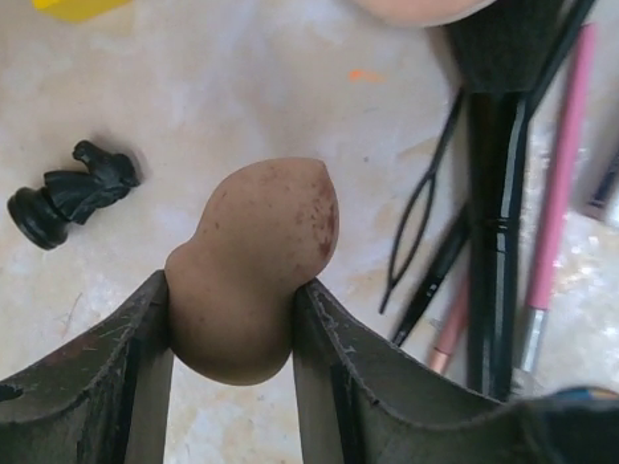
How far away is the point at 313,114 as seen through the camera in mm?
188

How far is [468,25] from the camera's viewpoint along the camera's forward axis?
16.0 centimetres

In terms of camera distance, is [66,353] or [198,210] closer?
[66,353]

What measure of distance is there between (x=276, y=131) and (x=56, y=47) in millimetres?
86

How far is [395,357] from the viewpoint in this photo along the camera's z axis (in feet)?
0.31

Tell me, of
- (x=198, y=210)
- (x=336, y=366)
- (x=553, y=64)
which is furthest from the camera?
(x=198, y=210)

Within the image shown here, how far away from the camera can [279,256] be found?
0.13 meters

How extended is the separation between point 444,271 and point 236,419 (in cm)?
9.1

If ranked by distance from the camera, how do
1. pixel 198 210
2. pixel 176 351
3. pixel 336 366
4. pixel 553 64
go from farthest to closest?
1. pixel 198 210
2. pixel 553 64
3. pixel 176 351
4. pixel 336 366

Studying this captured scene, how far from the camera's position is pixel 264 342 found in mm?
131

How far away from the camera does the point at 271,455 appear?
210 millimetres

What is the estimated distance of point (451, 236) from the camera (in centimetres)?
18.8

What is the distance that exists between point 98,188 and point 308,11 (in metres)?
0.09

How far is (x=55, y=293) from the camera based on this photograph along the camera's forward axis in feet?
0.69

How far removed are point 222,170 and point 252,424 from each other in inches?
3.62

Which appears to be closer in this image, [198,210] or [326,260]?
[326,260]

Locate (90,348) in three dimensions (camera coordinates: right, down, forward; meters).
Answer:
(-0.036, 0.019, 0.091)

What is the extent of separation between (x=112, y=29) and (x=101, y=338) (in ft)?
0.44

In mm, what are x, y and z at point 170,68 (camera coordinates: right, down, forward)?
(-48, -56, 191)

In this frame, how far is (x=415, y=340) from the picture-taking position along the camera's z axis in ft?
0.65

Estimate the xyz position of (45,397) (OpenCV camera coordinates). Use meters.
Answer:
(-0.033, 0.021, 0.069)

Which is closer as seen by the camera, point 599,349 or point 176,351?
point 176,351

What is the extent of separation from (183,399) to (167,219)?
67 mm
